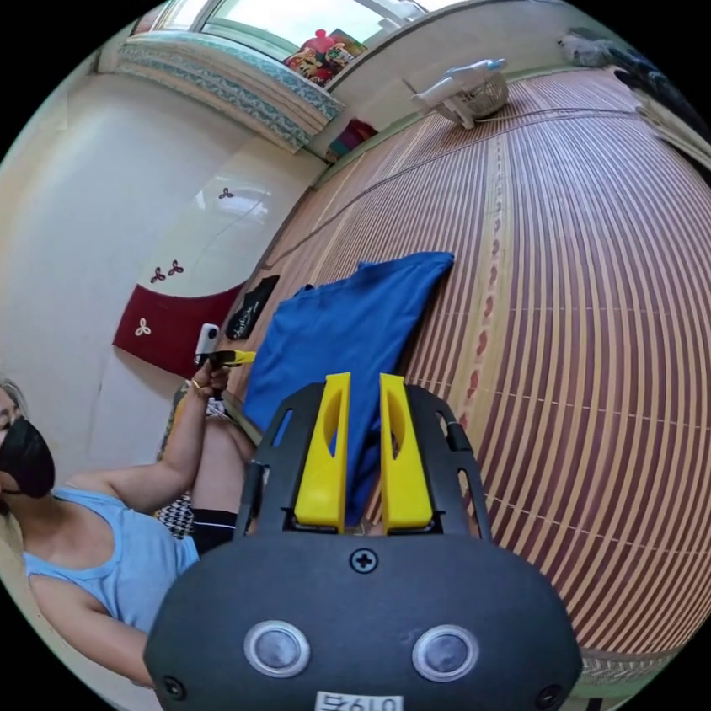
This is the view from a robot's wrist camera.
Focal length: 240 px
Check which of the spot at pixel (339, 193) and the spot at pixel (418, 306) is farther from the camera.
=> The spot at pixel (339, 193)
What's the distance from my viewpoint to the spot at pixel (362, 396) in cm?
=> 33.6 cm
Seen from the camera, which is farther off, the spot at pixel (182, 366) or the spot at pixel (306, 177)?
=> The spot at pixel (306, 177)
